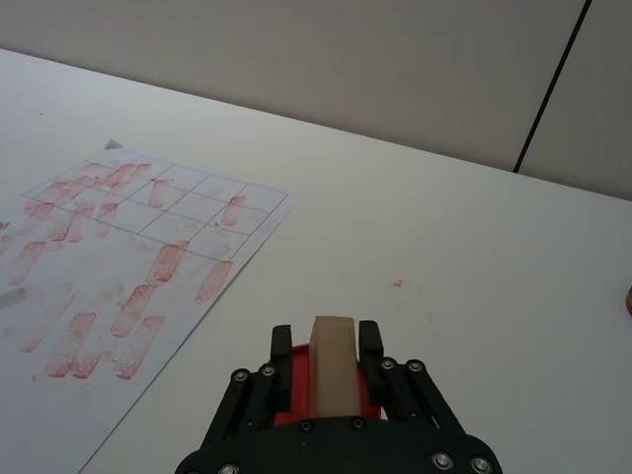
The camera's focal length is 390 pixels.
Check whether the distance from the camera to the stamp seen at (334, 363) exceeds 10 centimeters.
Yes
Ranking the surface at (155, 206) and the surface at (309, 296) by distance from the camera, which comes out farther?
surface at (155, 206)
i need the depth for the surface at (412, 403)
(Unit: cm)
13.0
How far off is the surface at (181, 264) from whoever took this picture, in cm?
26.5
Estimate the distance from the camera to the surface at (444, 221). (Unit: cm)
31.9
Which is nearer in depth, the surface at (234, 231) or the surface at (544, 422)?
surface at (544, 422)
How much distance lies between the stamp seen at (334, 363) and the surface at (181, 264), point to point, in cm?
15.3
